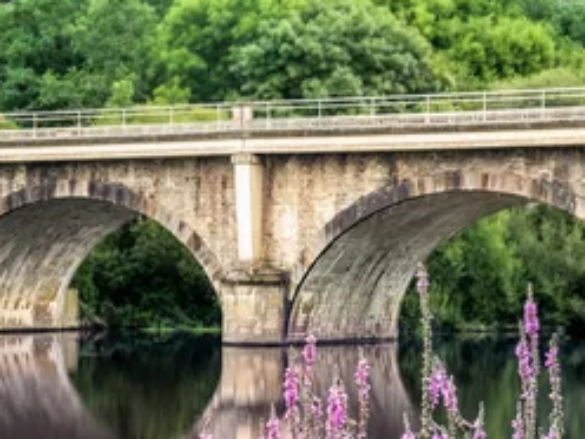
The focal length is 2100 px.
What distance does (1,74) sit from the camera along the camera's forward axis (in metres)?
74.4

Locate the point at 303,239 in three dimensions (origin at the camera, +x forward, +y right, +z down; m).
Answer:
(46.86, 0.24, 0.45)

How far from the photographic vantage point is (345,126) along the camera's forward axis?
4550 centimetres

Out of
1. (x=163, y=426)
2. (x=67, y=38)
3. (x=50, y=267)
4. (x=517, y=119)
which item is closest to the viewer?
(x=163, y=426)

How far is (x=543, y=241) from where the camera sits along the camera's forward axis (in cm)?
5794

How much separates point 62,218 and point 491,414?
21092 mm

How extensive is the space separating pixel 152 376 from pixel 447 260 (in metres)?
16.5

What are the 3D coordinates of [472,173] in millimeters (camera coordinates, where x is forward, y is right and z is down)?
(44135, 3753, -953)

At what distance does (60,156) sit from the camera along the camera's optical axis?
49402 millimetres

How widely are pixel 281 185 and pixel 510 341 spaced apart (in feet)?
45.0

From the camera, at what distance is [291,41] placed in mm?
63396

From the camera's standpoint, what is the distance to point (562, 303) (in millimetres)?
57329

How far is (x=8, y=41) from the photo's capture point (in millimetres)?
74805

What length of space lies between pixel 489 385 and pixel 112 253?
2147cm

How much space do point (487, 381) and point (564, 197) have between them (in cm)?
410

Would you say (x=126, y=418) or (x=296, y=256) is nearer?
(x=126, y=418)

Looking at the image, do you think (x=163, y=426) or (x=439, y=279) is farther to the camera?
(x=439, y=279)

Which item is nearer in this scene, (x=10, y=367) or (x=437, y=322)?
(x=10, y=367)

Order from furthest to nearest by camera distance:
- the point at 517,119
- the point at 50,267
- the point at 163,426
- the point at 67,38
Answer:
the point at 67,38 > the point at 50,267 > the point at 517,119 > the point at 163,426

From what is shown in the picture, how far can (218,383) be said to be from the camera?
40.2m

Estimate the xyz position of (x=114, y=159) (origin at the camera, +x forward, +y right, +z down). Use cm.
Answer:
(4913, -417, -141)

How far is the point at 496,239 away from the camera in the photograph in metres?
57.7

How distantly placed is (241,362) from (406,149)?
18.7 ft
